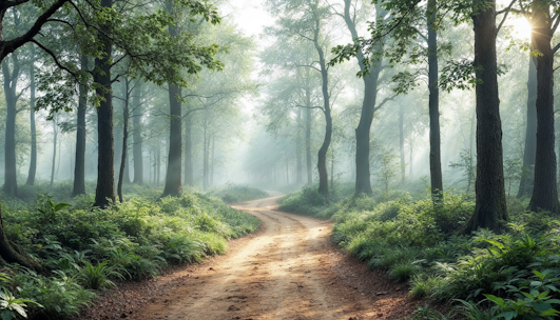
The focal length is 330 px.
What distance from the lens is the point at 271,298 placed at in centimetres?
591

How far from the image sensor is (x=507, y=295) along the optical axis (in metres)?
4.31

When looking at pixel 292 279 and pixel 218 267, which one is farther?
pixel 218 267

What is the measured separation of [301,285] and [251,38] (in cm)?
1984

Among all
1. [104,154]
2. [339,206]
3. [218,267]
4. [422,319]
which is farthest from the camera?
[339,206]

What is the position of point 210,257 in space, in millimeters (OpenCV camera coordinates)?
(-2111, 2946, 9764)

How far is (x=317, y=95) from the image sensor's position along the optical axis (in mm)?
34446

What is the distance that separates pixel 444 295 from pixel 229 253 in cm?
715

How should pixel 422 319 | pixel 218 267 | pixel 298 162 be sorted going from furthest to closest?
1. pixel 298 162
2. pixel 218 267
3. pixel 422 319

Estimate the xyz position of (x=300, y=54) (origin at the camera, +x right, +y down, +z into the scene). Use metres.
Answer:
(1.78, -9.71, 30.64)

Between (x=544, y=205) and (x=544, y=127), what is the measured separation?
2340 millimetres

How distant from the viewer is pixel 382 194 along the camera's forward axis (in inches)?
834

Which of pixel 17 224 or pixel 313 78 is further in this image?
pixel 313 78

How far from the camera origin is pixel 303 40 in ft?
88.8

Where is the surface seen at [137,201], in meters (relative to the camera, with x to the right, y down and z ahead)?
(-5.00, 1.46, 11.26)

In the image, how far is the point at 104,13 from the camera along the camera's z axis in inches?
272

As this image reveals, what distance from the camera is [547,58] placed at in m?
10.3

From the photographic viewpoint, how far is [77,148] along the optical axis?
1742cm

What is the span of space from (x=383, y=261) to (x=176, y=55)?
6557 millimetres

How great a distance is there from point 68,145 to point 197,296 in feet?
241

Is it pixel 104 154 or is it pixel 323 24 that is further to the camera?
pixel 323 24

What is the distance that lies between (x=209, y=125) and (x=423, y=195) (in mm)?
26499

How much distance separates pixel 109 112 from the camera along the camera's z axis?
36.6 feet
